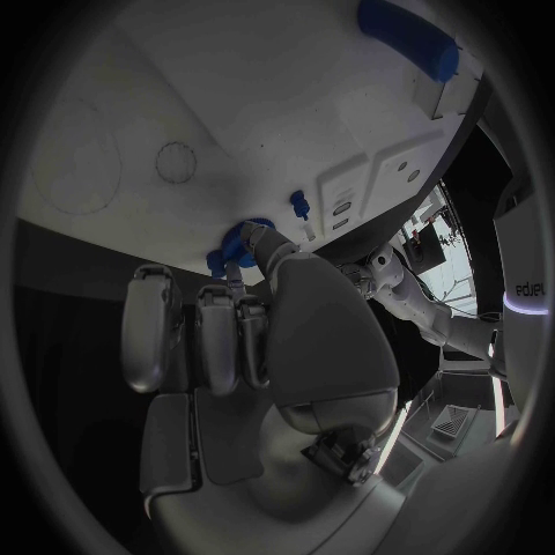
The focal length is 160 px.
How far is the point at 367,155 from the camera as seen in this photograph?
11.2cm

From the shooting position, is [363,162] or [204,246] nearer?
[363,162]

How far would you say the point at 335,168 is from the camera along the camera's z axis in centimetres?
11.7

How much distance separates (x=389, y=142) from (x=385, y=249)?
0.835 ft

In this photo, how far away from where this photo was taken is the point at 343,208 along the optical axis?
6.72 inches

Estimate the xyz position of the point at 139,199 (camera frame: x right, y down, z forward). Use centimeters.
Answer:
(-8.5, -4.0, 7.2)

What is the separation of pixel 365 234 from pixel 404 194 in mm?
141

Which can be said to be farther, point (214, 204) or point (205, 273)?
point (205, 273)

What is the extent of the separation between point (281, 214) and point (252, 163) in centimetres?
6.7

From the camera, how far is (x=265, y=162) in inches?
3.68

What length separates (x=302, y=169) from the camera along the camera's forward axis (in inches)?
4.30

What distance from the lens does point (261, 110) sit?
55 mm

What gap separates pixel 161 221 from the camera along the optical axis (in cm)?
9.6

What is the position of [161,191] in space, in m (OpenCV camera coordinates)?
(-0.070, -0.043, 0.077)

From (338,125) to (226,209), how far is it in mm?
98

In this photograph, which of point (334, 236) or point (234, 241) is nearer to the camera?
point (234, 241)

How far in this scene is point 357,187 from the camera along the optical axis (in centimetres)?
14.3
